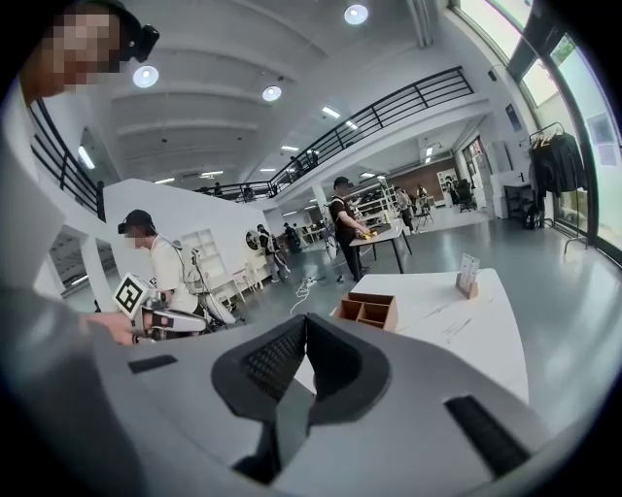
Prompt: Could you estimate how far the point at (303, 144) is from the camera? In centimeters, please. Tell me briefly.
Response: The point at (303, 144) sits 567.6cm from the camera.

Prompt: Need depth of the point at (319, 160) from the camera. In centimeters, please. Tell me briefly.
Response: The z-distance from the camera to the point at (319, 160) is 493.7cm.

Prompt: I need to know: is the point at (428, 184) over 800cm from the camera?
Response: No

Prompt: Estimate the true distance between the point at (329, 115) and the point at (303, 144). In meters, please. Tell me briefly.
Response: The point at (303, 144) lies at a distance from the point at (329, 115) of about 1.647m.

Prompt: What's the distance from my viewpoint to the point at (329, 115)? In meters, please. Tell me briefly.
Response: The distance from the camera to the point at (329, 115) is 4.685m.

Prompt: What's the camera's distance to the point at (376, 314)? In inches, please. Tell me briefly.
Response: The point at (376, 314) sits 17.4in from the camera.

